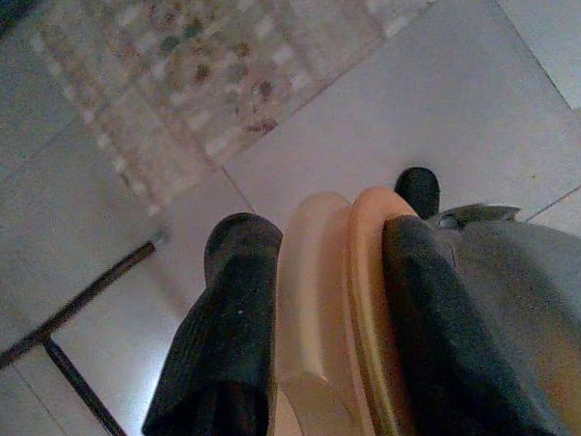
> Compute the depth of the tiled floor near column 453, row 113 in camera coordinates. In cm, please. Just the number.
58.9
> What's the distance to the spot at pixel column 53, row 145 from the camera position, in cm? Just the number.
70.4
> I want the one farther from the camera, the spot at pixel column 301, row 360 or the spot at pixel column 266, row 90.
spot at pixel column 266, row 90
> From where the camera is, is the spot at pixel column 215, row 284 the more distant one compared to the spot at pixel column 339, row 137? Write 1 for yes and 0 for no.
0
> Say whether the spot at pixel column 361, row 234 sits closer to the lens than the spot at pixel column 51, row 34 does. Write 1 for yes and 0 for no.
1
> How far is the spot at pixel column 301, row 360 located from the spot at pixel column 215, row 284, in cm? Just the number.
2.0
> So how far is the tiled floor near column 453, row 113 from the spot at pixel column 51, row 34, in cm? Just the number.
68.2
